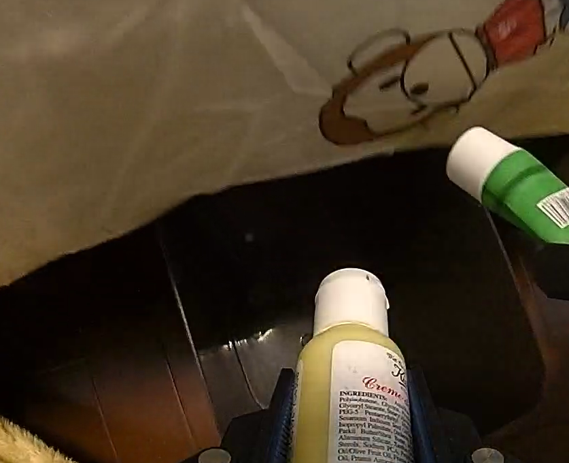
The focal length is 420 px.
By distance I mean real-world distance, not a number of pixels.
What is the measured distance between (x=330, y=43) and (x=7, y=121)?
0.097 metres

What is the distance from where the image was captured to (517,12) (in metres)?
0.123

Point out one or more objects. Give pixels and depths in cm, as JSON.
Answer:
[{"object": "green tube", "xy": [529, 191], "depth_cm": 12.8}, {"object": "cream duvet", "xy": [80, 41], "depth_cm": 8.6}, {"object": "small yellow lotion bottle", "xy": [349, 429], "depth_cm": 8.0}]

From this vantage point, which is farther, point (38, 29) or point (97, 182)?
point (97, 182)

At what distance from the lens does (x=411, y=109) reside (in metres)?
0.174

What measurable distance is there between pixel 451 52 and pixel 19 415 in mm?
459

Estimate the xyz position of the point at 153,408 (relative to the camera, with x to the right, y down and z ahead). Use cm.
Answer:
(-12.8, 15.9, 35.4)

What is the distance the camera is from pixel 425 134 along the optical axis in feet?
0.658

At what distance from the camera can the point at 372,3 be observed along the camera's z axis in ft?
0.355

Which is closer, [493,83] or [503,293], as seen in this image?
[493,83]

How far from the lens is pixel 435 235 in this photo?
1.080 feet

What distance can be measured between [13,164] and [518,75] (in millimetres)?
205

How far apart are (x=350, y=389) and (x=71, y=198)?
11.5cm

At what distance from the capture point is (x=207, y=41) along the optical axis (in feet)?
0.336

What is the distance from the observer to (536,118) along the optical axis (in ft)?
0.702

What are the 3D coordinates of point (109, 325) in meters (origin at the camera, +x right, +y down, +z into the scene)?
(-0.171, 0.084, 0.373)

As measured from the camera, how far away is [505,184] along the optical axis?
134 mm

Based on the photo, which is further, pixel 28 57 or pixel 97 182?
pixel 97 182
